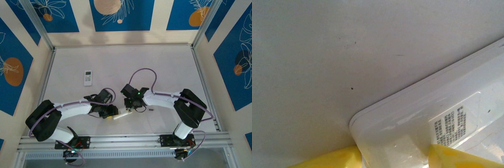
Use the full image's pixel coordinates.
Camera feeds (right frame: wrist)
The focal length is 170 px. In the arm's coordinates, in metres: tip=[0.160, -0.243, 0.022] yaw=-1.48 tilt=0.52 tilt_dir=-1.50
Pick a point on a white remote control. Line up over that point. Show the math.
White remote control: pixel (435, 111)
Spot straight below the gripper: (394, 153)
Error right in the picture: about 0.017 m
Error up in the picture: about 0.027 m
Picture right, in the arm's axes = (cos(yaw), sin(yaw)) = (cos(-1.48), sin(-1.48)) = (0.091, -0.996)
Picture up, in the arm's axes = (-sin(yaw), cos(yaw)) = (0.996, 0.091)
Move = error right * picture right + error up * picture up = 0.017 * (0.091, -0.996) + 0.027 * (0.996, 0.091) = (0.028, -0.014) m
Target = tip + move = (0.160, -0.243) + (0.028, -0.014) = (0.188, -0.257) m
Length of the move = sqrt(0.028^2 + (-0.014)^2) = 0.031 m
Lined up to begin with (within 0.02 m)? 0.031 >= 0.02, so no
